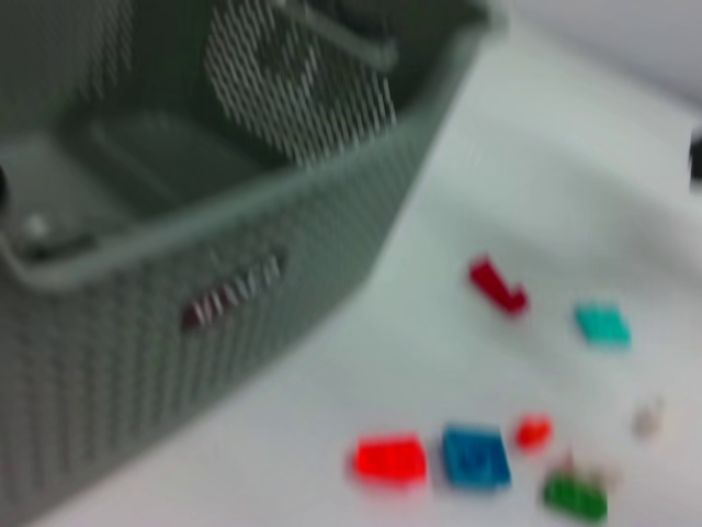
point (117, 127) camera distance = 504 millimeters
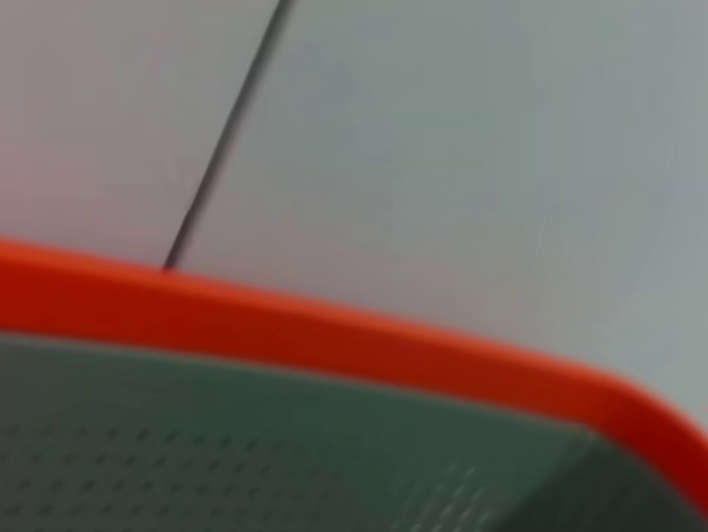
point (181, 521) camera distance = 334 millimeters
